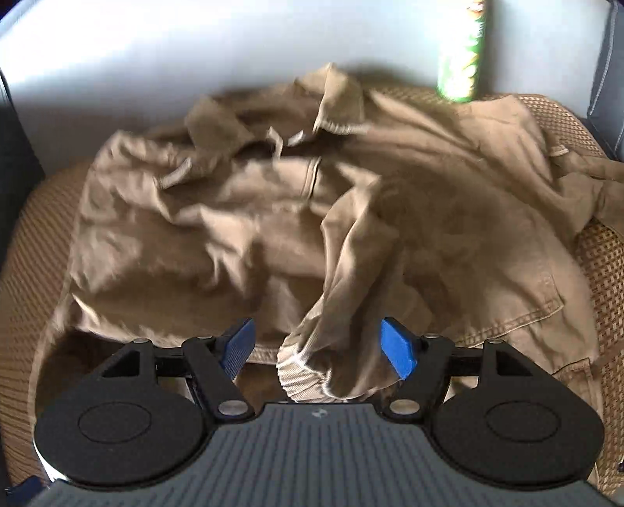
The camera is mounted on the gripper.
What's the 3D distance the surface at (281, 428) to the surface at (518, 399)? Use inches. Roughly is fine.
2
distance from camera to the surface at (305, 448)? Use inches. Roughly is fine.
2
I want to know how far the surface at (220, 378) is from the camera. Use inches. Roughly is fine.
3
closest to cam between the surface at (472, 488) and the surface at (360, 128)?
surface at (472, 488)
